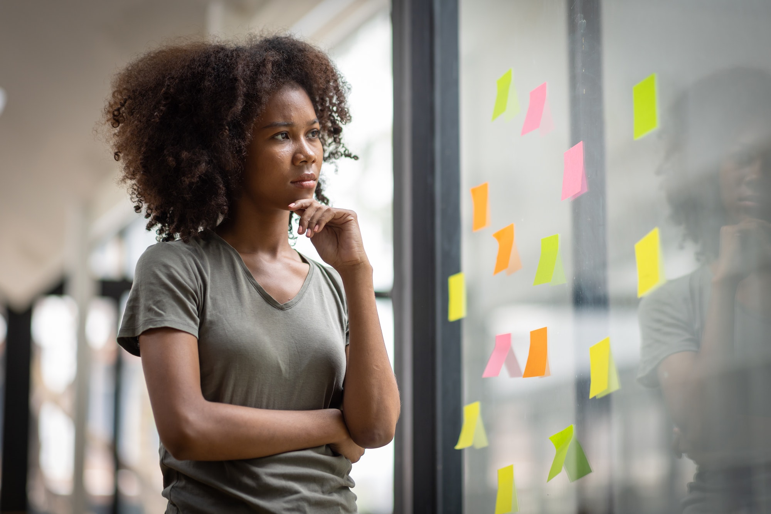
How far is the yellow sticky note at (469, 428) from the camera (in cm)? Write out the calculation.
Endpoints: (476, 401), (476, 448)
Actual size ≈ 7.6 cm
Size in pixels = 448 - 401 = 47 px
Focal length ≈ 2300 px
Depth = focal length * actual size / size in pixels = 2300 * 7.6 / 47 = 371.9 cm
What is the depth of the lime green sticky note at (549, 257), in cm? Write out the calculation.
Endpoints: (545, 237), (552, 286)
Actual size ≈ 7.4 cm
Size in pixels = sqrt((552 - 545)^2 + (286 - 237)^2) = 49 px
Depth = focal length * actual size / size in pixels = 2300 * 7.4 / 49 = 347.3 cm
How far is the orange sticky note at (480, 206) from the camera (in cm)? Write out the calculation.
Endpoints: (479, 185), (481, 229)
Actual size ≈ 7.0 cm
Size in pixels = sqrt((481 - 479)^2 + (229 - 185)^2) = 44 px
Depth = focal length * actual size / size in pixels = 2300 * 7.0 / 44 = 365.9 cm
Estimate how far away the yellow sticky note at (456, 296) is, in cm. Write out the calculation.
Endpoints: (456, 273), (457, 320)
Actual size ≈ 7.6 cm
Size in pixels = sqrt((457 - 456)^2 + (320 - 273)^2) = 47 px
Depth = focal length * actual size / size in pixels = 2300 * 7.6 / 47 = 371.9 cm
